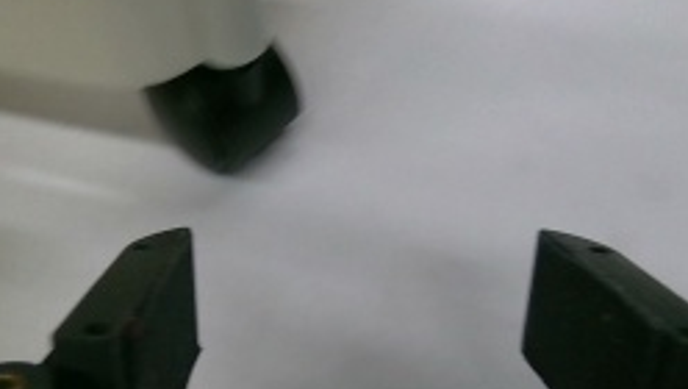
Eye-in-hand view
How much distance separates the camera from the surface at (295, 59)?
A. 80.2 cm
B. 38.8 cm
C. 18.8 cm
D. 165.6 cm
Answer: C.
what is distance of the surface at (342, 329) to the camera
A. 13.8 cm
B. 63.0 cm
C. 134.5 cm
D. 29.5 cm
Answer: A.
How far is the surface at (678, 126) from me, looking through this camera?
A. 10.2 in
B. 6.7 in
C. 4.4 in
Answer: B.
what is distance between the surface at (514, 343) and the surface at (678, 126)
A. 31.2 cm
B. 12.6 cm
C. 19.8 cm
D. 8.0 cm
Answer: D.
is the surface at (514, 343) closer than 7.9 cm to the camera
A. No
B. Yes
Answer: A.
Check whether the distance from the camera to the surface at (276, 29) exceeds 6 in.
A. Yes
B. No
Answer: A.
